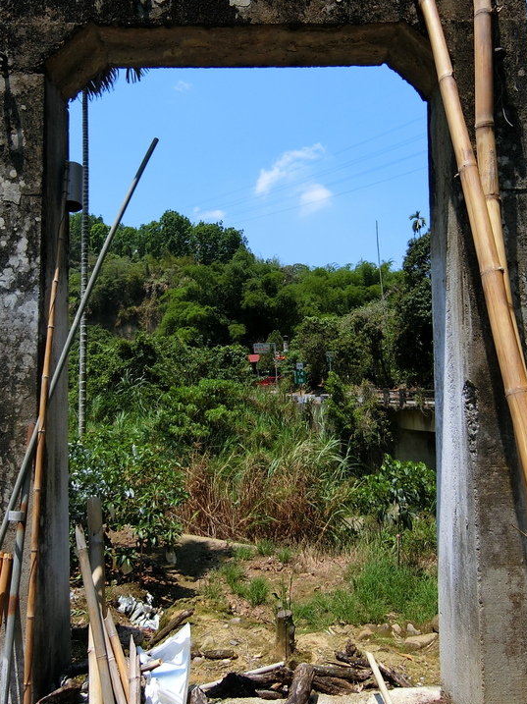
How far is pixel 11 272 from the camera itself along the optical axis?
244cm

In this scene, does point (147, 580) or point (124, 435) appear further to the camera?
point (124, 435)

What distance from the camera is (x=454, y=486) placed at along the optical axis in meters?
2.57

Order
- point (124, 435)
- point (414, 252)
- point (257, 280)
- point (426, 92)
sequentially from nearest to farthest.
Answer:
point (426, 92), point (124, 435), point (414, 252), point (257, 280)

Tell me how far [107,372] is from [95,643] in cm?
1511

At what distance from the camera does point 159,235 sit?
5098cm

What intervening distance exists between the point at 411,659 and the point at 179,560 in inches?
107

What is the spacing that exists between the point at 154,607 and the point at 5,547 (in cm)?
289

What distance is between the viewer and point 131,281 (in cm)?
3868

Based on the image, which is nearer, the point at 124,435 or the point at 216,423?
the point at 124,435

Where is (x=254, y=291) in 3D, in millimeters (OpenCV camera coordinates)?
(-556, -3587, 36930)

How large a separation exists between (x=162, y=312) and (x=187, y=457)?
3000 cm

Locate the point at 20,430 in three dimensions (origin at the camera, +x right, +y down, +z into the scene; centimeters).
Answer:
(-95, 31, 239)

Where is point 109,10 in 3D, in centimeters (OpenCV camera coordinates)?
(-63, -140, 253)

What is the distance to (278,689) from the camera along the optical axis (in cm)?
278

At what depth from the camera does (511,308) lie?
7.39ft

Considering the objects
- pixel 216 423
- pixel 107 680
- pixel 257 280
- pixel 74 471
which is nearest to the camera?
pixel 107 680

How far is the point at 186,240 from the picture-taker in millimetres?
50226

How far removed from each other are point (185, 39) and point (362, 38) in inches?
29.8

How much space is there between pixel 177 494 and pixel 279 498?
181 cm

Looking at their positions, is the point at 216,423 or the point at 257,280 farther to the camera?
the point at 257,280

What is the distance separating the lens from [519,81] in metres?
2.55

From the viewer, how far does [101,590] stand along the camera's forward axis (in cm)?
252
